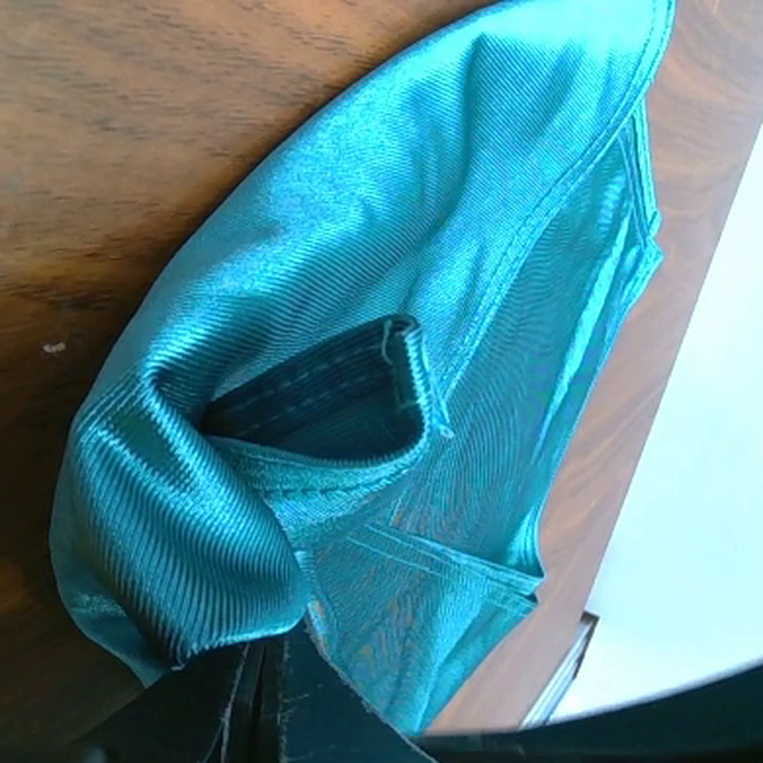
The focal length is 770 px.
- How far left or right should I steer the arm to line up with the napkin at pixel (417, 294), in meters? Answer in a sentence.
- The left-right offset of the napkin at pixel (417, 294) with respect to the end effector is 0.031 metres right.
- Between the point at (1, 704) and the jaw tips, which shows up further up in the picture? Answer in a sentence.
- The jaw tips are further up in the picture.
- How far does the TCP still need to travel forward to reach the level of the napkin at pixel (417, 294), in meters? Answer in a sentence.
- In the gripper's forward direction, the gap from the tips to the napkin at pixel (417, 294) measures 0.057 metres.
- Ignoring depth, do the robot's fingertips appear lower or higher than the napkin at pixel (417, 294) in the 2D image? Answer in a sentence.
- The robot's fingertips are lower in the 2D image.
